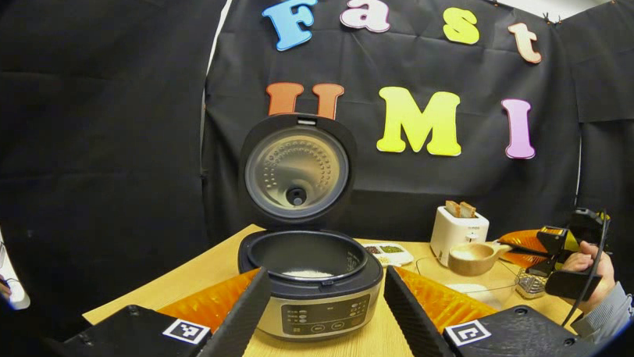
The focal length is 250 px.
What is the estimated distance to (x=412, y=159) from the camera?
2.775ft

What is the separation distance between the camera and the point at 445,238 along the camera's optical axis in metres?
0.578

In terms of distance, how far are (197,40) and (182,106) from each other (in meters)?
0.321

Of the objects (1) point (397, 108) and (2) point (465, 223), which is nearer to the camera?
(2) point (465, 223)

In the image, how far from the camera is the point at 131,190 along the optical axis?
25.74 inches

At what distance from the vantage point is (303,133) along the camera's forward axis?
409mm

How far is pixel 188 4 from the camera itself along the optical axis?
65.0 centimetres

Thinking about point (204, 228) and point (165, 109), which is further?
point (204, 228)

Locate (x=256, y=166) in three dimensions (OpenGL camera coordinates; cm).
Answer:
(-10.4, 2.2, -41.8)

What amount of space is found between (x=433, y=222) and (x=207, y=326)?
0.917 metres

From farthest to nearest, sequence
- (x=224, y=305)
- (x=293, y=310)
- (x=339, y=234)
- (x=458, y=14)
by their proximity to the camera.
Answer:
(x=458, y=14) → (x=339, y=234) → (x=293, y=310) → (x=224, y=305)

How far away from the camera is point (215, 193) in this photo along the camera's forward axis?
3.104ft

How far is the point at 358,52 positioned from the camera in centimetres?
85.1

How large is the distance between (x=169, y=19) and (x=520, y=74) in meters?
1.423

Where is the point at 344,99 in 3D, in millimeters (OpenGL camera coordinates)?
(99, 328, -868)

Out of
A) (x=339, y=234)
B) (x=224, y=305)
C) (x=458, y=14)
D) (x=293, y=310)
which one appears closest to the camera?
(x=224, y=305)

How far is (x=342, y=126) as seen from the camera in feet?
1.342

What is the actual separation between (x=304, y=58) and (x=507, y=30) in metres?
0.961

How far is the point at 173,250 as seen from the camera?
81.5 cm

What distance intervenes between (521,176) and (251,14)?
1.415 meters

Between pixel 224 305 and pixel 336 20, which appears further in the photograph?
pixel 336 20

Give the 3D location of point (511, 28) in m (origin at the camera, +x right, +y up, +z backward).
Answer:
(0.876, 0.768, -0.662)

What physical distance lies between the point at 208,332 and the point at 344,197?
0.404m
